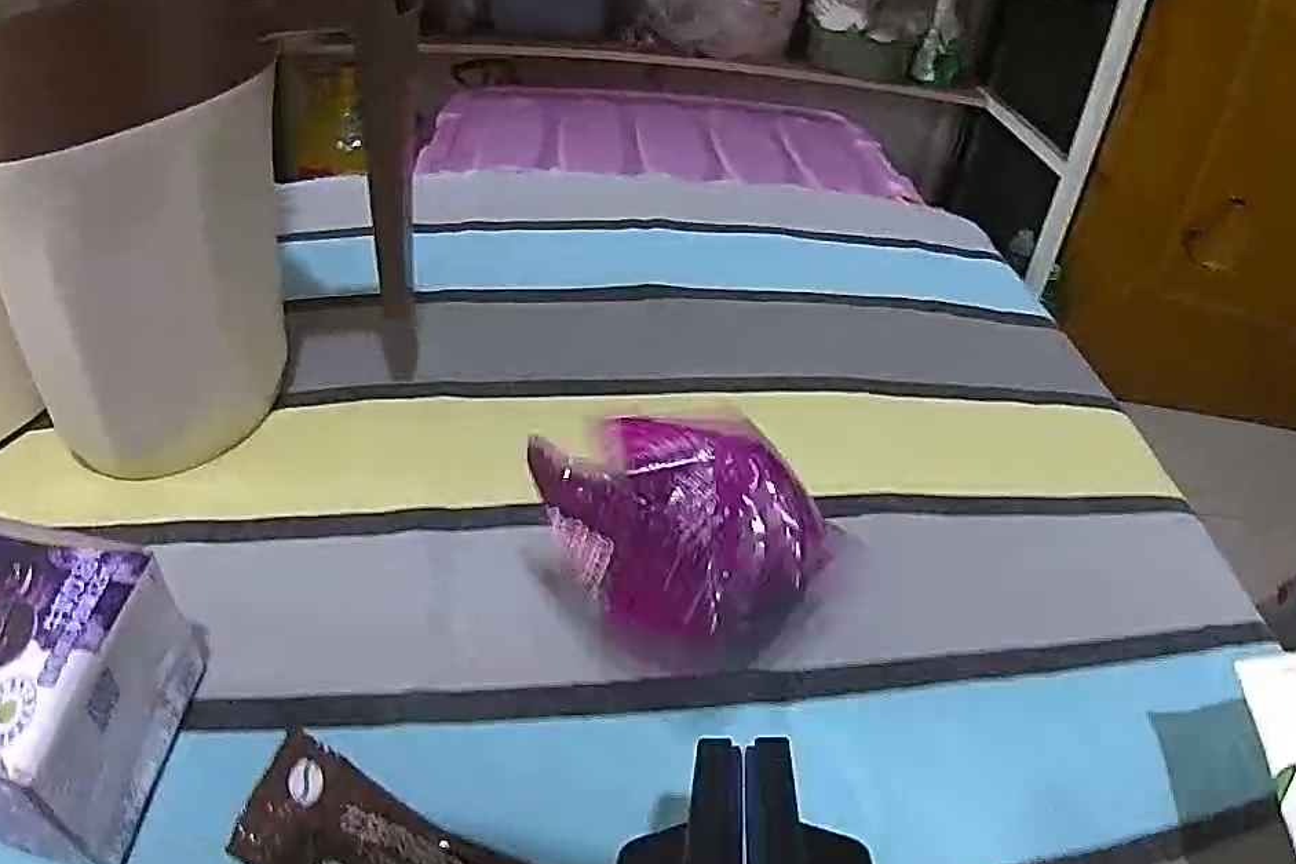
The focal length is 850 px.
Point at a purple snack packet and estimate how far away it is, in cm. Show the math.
Location: (693, 531)
Edge pixels: (660, 419), (712, 639)
Size in pixels = √((712 - 660)² + (639 - 419)²) = 226 px
Real size ≈ 4.3 cm
Depth = focal length · real size / size in pixels = 850 · 4.3 / 226 = 16.2 cm
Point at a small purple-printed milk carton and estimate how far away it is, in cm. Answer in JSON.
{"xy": [58, 662], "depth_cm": 10.5}
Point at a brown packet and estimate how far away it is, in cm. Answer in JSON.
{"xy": [318, 830], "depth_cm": 12.2}
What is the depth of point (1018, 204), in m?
1.053
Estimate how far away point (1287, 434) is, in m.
1.369
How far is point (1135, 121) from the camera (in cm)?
94.0
